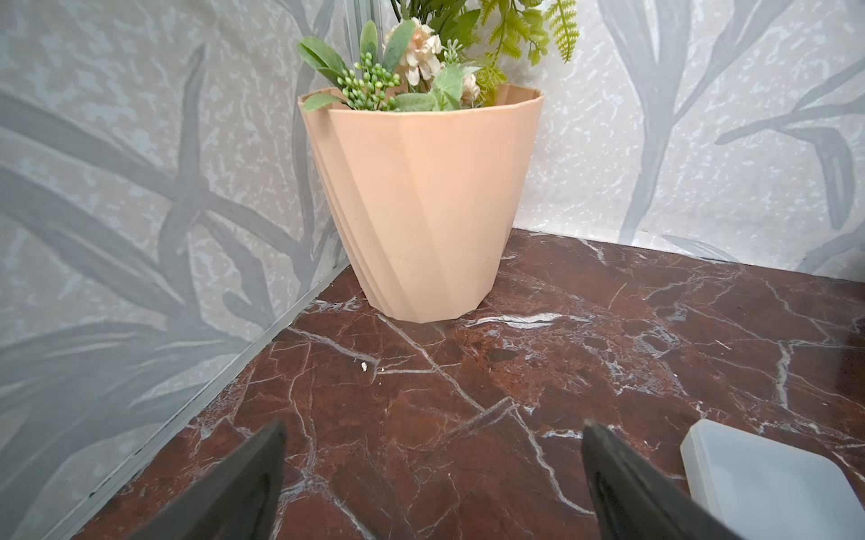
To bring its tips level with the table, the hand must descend 117 millimetres.
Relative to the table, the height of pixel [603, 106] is 152 millimetres.
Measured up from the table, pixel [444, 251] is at 88 millimetres.
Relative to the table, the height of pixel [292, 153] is 117 millimetres.
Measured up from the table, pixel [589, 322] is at 0 millimetres.
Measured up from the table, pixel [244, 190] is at 101 millimetres.
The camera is 212 millimetres above the table.
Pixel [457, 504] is 0 millimetres above the table.
